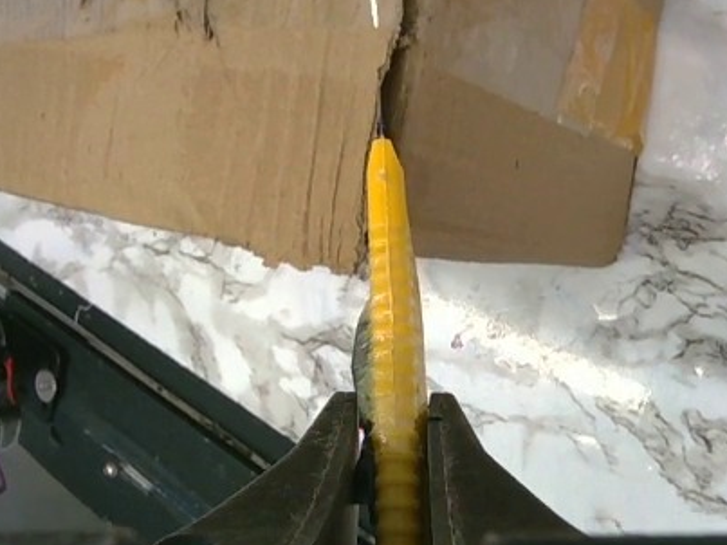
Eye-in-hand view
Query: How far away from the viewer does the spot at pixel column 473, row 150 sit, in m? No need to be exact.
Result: The spot at pixel column 473, row 150 sits about 0.19 meters away.
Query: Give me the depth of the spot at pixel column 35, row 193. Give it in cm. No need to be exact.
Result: About 27 centimeters from the camera.
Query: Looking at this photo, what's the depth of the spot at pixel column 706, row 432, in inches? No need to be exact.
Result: Estimated at 12 inches.
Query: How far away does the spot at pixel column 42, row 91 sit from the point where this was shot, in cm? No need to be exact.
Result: Looks like 27 centimeters.
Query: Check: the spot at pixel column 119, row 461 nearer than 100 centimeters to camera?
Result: yes
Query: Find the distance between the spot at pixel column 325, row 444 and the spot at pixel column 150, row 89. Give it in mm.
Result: I get 161 millimeters.
